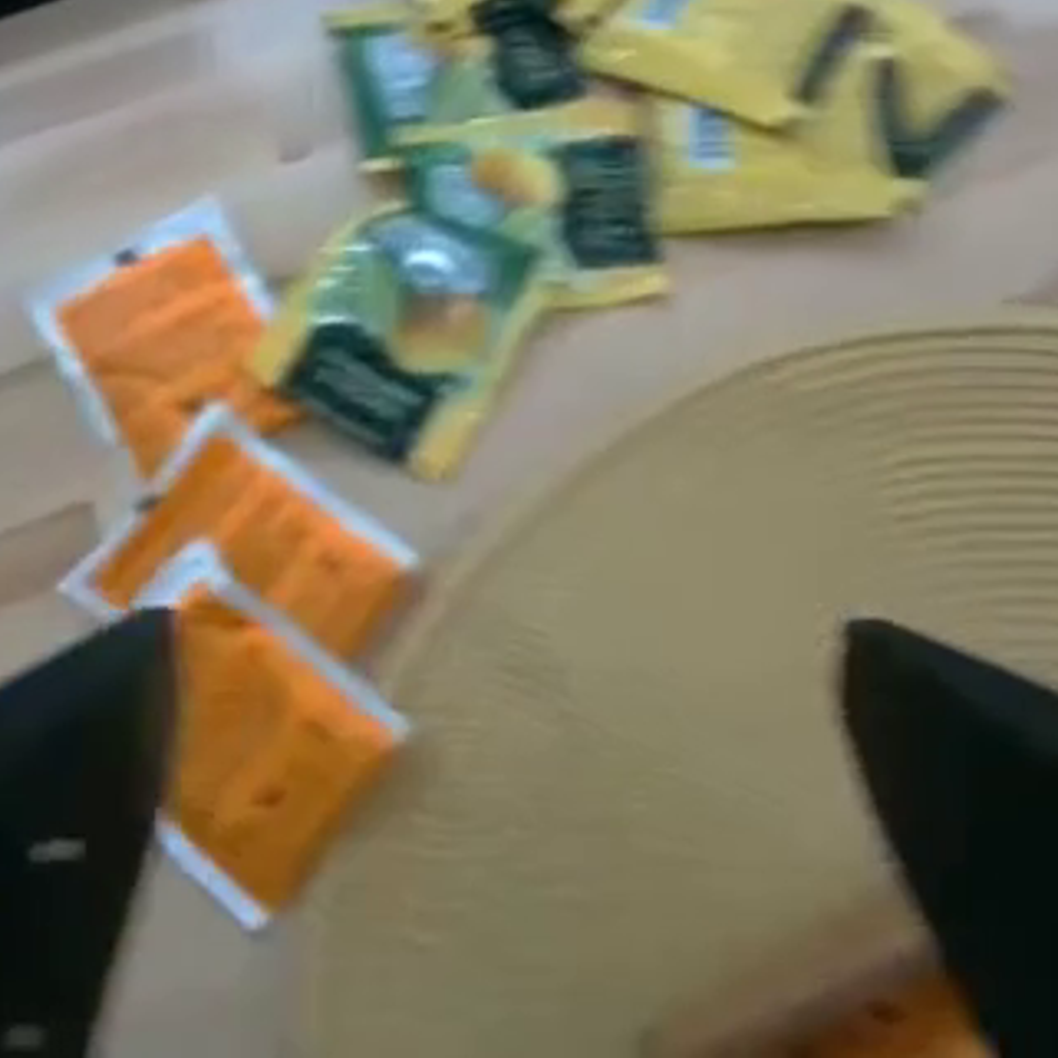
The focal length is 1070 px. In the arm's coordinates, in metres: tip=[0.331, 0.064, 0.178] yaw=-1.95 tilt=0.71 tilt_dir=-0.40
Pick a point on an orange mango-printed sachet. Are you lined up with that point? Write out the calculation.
Orange mango-printed sachet: pixel (311, 552)
Where the gripper would land if it went straight down: (461, 793)
Gap right in the picture ≈ -0.040 m
Gap up in the picture ≈ 0.062 m
Picture right, in the arm's axes = (cos(yaw), sin(yaw)) = (cos(-1.95), sin(-1.95)) = (-0.370, -0.929)
Picture up, in the arm's axes = (-sin(yaw), cos(yaw)) = (0.929, -0.370)
Move = gap right · picture right + gap up · picture up = -0.040 · (-0.370, -0.929) + 0.062 · (0.929, -0.370) = (0.072, 0.014) m
Target = tip + move = (0.331, 0.064) + (0.072, 0.014) = (0.403, 0.078) m
Distance to move = √(0.072² + 0.014²) = 0.073 m
Lined up (within 0.02 m)? 0.073 ≥ 0.02, so no
